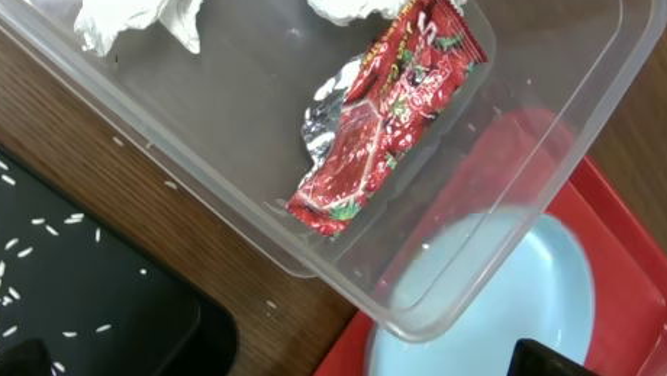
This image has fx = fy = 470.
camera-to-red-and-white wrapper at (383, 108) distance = 24.8 cm.
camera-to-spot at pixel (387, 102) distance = 24.8 cm.
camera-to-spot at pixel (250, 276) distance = 25.4 cm.
